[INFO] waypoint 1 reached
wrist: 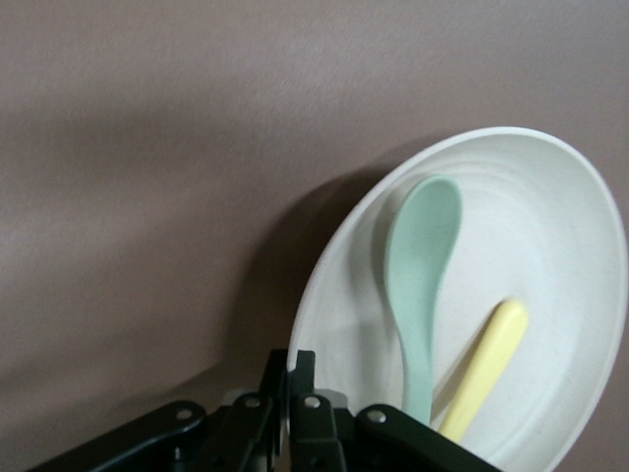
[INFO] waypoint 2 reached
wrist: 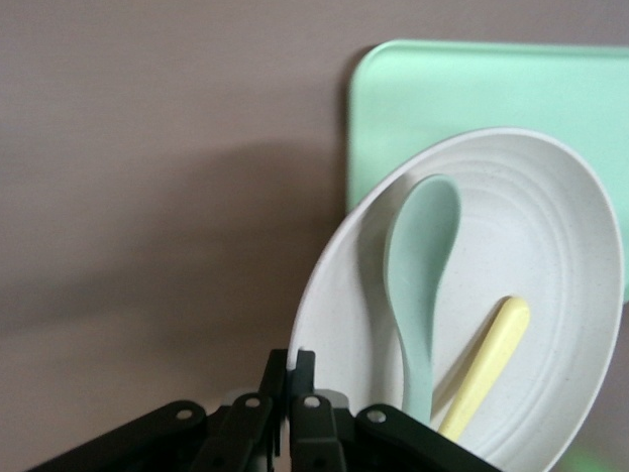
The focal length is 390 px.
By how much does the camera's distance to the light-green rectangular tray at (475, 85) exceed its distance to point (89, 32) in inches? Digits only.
3.4
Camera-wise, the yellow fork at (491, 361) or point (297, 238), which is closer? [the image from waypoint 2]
yellow fork at (491, 361)
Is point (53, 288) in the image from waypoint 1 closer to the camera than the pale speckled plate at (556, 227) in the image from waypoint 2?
yes
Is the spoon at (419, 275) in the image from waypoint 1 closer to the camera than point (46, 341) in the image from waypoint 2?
yes
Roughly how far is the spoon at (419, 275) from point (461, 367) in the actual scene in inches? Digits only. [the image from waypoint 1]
2.5
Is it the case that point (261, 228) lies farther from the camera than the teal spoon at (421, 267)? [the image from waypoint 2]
yes
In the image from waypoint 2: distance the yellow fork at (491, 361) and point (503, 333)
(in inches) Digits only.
0.6
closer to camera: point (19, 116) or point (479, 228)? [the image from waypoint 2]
point (479, 228)
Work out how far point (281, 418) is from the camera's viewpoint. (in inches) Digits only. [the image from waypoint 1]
5.2
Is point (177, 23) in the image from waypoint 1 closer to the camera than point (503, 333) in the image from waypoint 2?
yes
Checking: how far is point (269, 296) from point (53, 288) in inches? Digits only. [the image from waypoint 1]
3.1
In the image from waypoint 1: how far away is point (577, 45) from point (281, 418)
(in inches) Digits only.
11.3
